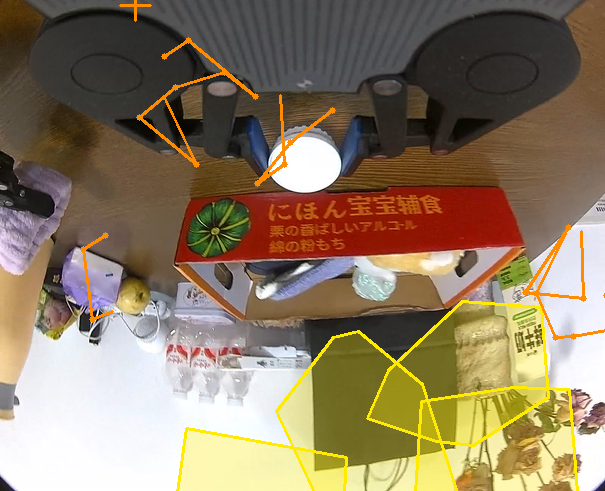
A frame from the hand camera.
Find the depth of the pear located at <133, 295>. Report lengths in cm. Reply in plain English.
From the viewpoint of this photo, the pear located at <133, 295> is 43.3 cm away.
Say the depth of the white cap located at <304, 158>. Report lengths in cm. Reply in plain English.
The picture puts the white cap located at <304, 158> at a depth of 13.1 cm.
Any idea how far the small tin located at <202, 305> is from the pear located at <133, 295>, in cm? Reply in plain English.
The actual distance between the small tin located at <202, 305> and the pear located at <133, 295> is close to 13.2 cm.
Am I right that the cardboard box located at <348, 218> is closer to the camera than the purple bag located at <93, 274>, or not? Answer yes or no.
yes
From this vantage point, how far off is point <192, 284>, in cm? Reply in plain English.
From where the picture was taken, point <192, 284> is about 48.0 cm away.
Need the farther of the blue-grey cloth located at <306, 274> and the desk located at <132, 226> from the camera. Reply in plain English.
Between the blue-grey cloth located at <306, 274> and the desk located at <132, 226>, the more distant from the lens is the desk.
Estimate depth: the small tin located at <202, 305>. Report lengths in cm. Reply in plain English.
The z-distance from the camera to the small tin located at <202, 305> is 46.0 cm.
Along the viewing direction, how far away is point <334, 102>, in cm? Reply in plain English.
Seen from the camera, point <334, 102> lies at a depth of 17.3 cm.
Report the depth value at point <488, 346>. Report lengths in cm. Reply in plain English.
In camera coordinates, point <488, 346> has a depth of 38.8 cm.
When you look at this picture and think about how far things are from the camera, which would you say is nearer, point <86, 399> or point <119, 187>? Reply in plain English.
Comparing point <86, 399> with point <119, 187>, the nearer to the camera is point <119, 187>.
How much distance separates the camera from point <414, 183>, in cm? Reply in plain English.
Along the camera's viewing axis, point <414, 183> is 24.7 cm out.
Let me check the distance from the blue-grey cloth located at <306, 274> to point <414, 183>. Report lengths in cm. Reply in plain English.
Measured in 3D, the distance from the blue-grey cloth located at <306, 274> to point <414, 183> is 13.2 cm.
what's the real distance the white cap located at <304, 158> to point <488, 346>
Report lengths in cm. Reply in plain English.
Measured in 3D, the distance from the white cap located at <304, 158> to point <488, 346> is 47.0 cm.
